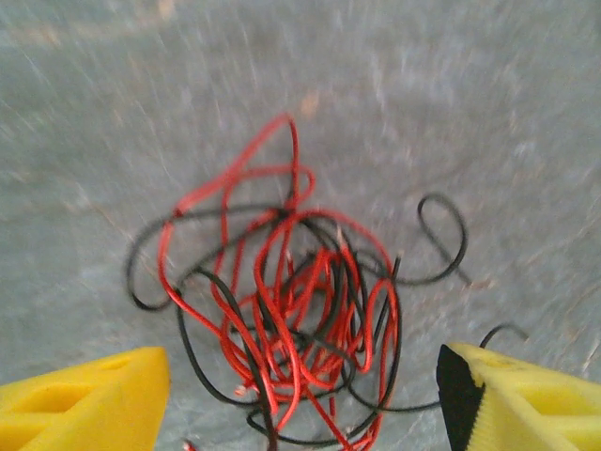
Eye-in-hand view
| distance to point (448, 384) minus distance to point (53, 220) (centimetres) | -11 |
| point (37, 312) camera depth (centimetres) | 19 |
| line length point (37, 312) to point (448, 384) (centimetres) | 20 |
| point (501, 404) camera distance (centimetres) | 6 |
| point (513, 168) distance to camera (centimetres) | 32 |
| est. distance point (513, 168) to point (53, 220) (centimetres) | 34 |
